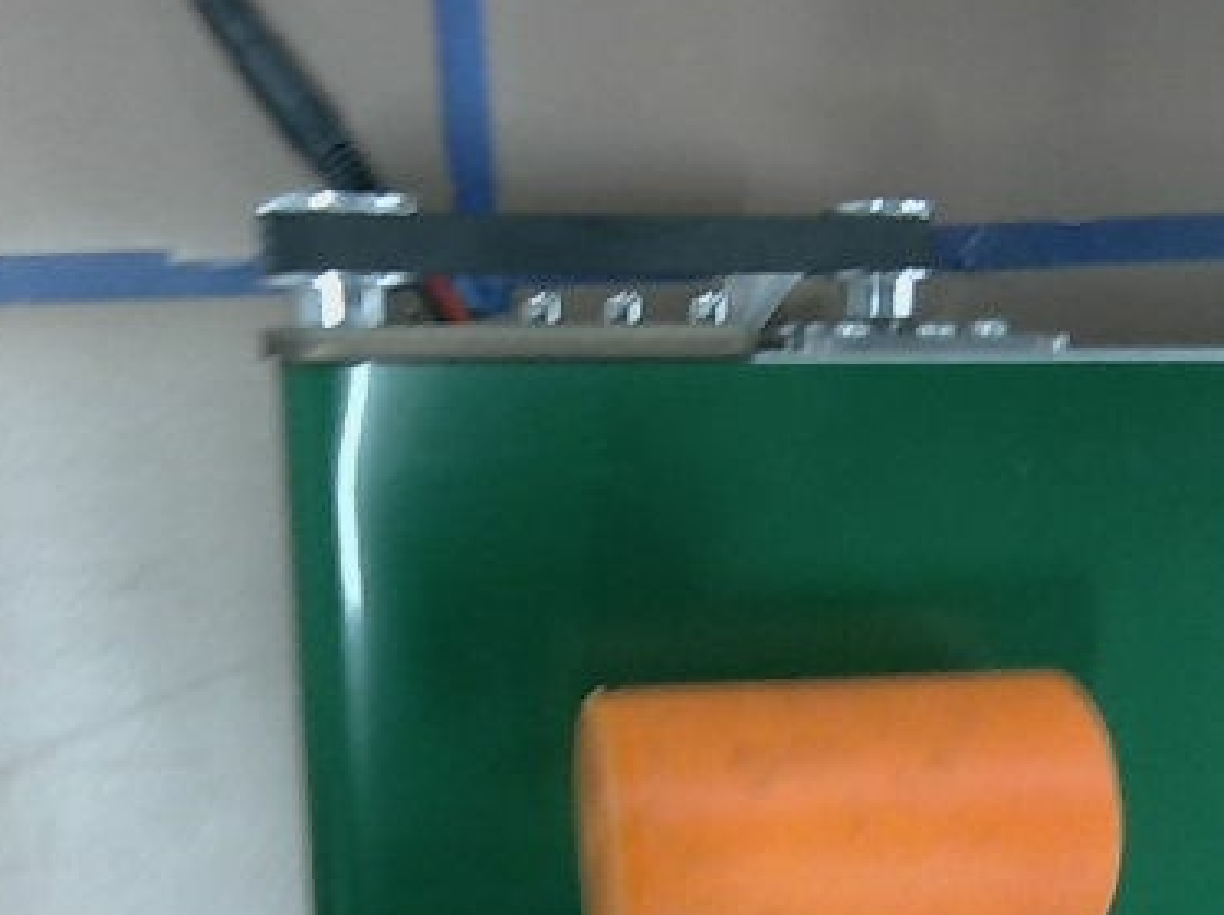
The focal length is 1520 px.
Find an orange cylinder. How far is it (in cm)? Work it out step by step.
Pixel: (818, 821)
Edges: (578, 835), (1119, 807)
Size in pixels = sqrt((1119 - 578)^2 + (835 - 807)^2) = 542 px
Real size ≈ 8.3 cm
Distance = focal length * real size / size in pixels = 1520 * 8.3 / 542 = 23.3 cm
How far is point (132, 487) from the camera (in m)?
0.32
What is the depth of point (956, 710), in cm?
23.9
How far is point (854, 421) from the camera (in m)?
0.26
